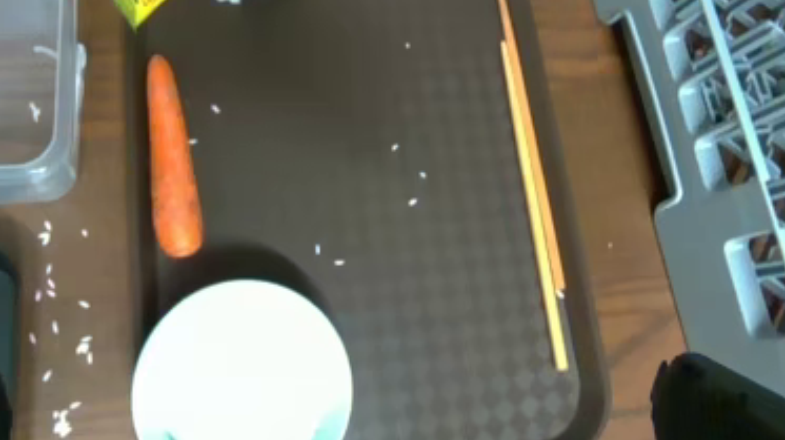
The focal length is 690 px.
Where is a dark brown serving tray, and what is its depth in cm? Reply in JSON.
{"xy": [344, 68], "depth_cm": 49.2}
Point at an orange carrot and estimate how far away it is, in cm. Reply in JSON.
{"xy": [175, 209], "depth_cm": 41.2}
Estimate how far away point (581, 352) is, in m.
0.463
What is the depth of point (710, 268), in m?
0.458
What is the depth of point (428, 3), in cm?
52.2
